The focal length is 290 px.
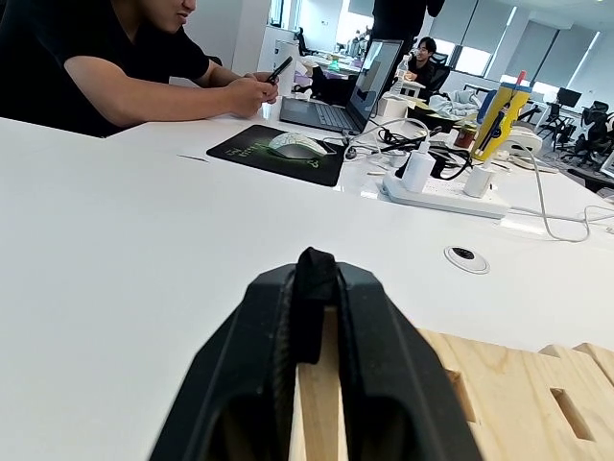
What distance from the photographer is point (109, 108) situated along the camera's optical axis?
0.56m

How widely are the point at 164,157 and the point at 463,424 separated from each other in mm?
530

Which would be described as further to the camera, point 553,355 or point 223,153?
point 223,153

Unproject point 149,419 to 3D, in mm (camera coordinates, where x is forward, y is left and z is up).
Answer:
(171, 96, -98)

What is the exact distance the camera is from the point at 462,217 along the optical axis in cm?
51.4

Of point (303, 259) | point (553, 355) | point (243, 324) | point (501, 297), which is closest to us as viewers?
point (243, 324)

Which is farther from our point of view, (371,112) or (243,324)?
(371,112)

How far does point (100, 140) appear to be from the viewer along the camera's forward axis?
46.4 centimetres

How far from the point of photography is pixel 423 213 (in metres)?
0.48

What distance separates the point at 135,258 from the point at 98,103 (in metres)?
0.48

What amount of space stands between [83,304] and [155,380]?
92 millimetres

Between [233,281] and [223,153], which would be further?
[223,153]

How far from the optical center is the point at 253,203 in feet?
1.33

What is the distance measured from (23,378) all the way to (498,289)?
0.43 meters

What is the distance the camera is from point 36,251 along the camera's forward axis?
25.4cm

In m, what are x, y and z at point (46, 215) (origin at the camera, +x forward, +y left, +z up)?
(0.295, 0.271, 0.037)

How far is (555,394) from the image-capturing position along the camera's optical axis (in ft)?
0.70

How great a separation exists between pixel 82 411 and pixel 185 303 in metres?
0.10

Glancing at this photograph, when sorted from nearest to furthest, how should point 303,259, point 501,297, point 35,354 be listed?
point 303,259
point 35,354
point 501,297

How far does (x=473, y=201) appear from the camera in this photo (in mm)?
517

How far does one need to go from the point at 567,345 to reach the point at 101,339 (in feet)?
1.36

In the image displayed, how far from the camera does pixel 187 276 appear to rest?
0.27 meters

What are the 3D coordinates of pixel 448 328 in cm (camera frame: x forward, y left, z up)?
(27.9, -13.0, -7.4)
